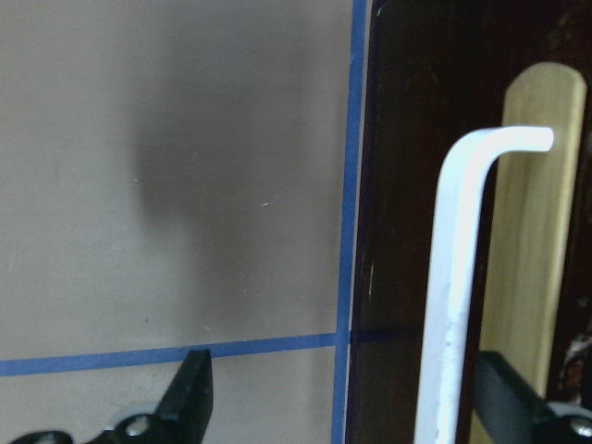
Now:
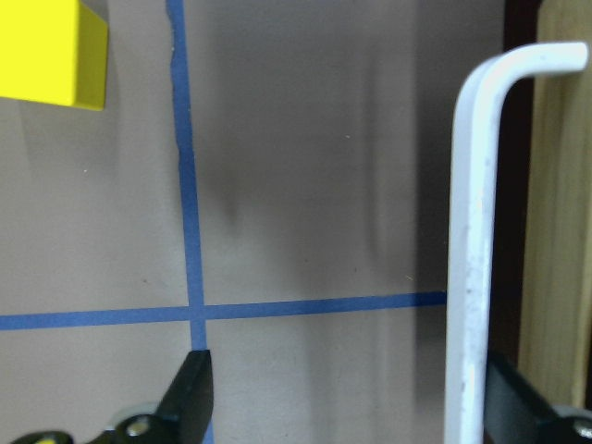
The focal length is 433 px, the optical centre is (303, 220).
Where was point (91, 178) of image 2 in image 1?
out of view
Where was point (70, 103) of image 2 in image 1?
out of view
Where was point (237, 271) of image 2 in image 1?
[8, 323]
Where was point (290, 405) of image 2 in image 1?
out of view
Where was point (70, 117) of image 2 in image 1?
out of view
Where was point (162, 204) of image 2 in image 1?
out of view
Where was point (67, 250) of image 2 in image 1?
out of view
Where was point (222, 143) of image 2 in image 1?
out of view
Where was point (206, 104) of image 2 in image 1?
out of view
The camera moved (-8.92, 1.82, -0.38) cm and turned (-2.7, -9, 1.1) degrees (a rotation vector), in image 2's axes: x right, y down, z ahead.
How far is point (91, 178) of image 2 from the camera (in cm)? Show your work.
Match in image 1: out of view, so can't triangulate
Estimated depth ≈ 26.3 cm
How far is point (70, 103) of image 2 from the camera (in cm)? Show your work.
Match in image 1: out of view, so can't triangulate
Estimated depth ≈ 20.6 cm
